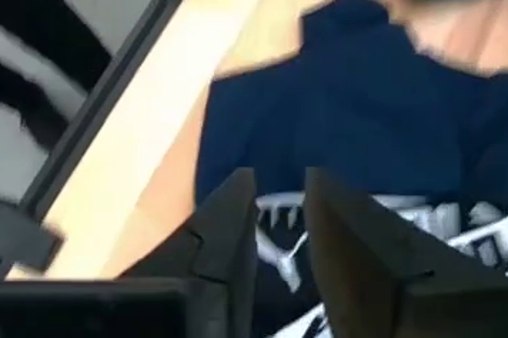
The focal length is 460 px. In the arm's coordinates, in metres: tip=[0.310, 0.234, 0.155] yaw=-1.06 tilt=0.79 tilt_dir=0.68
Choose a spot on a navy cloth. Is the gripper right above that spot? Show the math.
Navy cloth: at (388, 119)
Spot straight below the gripper: (296, 243)
Gap right in the picture ~ 0.050 m
Gap up in the picture ~ 0.063 m
Picture right, in the arm's axes = (cos(yaw), sin(yaw)) = (cos(-1.06), sin(-1.06)) = (0.489, -0.872)
Picture up, in the arm's axes = (-sin(yaw), cos(yaw)) = (0.872, 0.489)
Move = gap right * picture right + gap up * picture up = 0.050 * (0.489, -0.872) + 0.063 * (0.872, 0.489) = (0.079, -0.013) m
Goal = tip + move = (0.310, 0.234) + (0.079, -0.013) = (0.389, 0.221) m
Distance to move = sqrt(0.079**2 + (-0.013)**2) = 0.080 m
Lined up (within 0.02 m)? 0.080 >= 0.02, so no
